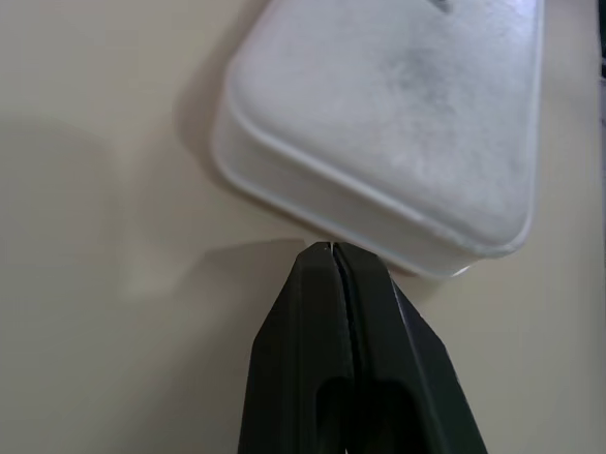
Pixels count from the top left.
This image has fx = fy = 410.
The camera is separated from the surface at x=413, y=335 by 6.5 centimetres.
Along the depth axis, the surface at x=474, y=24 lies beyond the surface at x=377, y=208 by 2.6 centimetres.
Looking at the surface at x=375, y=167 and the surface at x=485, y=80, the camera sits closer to the surface at x=375, y=167.
